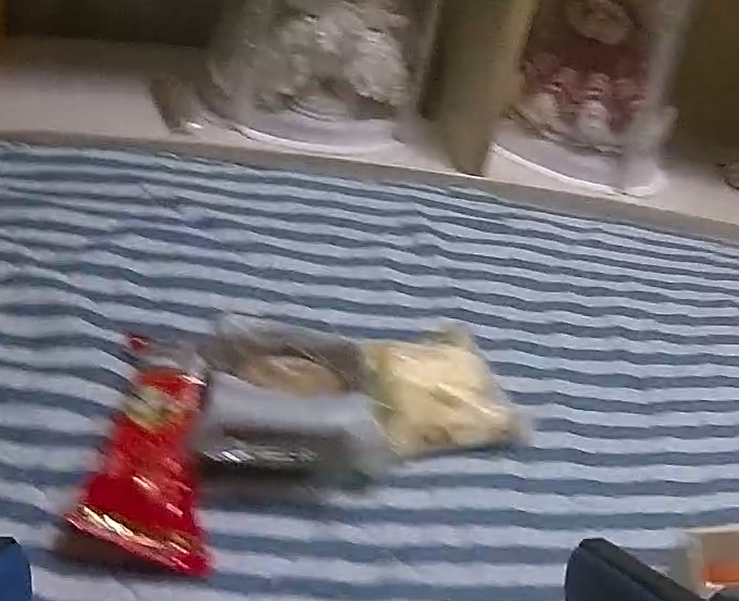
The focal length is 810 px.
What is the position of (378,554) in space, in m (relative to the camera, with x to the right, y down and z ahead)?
(0.005, 0.111, 0.342)

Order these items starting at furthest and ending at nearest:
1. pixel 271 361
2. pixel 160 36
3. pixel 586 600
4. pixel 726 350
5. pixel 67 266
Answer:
pixel 160 36, pixel 726 350, pixel 67 266, pixel 271 361, pixel 586 600

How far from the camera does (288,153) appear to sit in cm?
59.6

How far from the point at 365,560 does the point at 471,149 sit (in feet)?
1.259

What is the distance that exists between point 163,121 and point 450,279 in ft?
0.848

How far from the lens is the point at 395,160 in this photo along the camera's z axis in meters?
0.625

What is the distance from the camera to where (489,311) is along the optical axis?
505 mm

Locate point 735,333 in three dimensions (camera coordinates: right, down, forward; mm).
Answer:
(274, 21, 563)

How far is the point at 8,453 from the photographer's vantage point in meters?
0.320

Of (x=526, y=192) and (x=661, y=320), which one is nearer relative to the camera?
(x=661, y=320)

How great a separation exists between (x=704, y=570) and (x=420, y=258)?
0.885 ft

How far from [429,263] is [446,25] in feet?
0.771

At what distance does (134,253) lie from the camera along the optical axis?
0.455m

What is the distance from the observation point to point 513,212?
2.025ft

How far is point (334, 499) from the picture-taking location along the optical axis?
360 mm

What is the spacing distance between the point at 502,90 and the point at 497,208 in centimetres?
9.1

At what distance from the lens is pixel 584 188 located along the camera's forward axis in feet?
2.199

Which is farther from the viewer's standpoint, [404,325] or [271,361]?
[404,325]

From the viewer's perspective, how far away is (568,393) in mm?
468

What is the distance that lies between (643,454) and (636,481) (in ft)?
0.083

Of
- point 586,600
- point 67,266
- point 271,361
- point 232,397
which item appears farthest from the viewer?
point 67,266

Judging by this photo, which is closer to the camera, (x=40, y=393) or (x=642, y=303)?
(x=40, y=393)

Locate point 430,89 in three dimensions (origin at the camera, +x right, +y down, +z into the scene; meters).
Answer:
(0.053, -0.178, 0.668)
